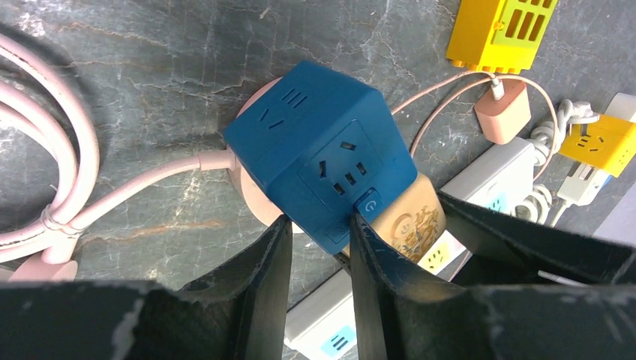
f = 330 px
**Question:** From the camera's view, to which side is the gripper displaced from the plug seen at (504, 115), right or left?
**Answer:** left

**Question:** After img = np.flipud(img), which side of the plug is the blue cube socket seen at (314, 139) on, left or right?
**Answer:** left

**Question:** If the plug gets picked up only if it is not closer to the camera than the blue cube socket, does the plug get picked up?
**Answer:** yes

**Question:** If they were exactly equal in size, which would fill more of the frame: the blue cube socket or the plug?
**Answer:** the blue cube socket

